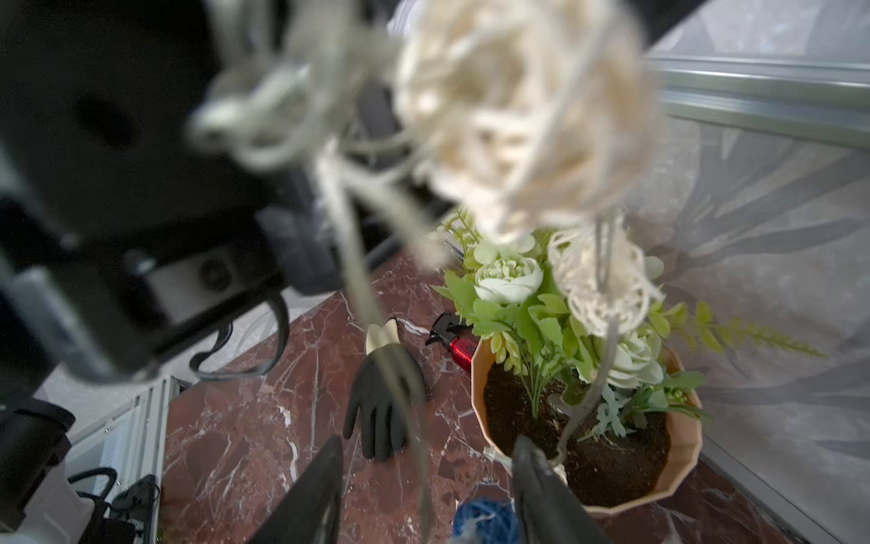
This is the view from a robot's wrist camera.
**Question:** Seen from the wrist camera, is moving the pot near column 684, row 427 toward the glove near column 382, row 422 a move to the right or to the left?
**Answer:** Left

**Question:** If the robot picked up the glove near column 382, row 422 and set it down at the pot near column 684, row 427, would the object move farther from the camera or closer to the camera?
**Answer:** Closer

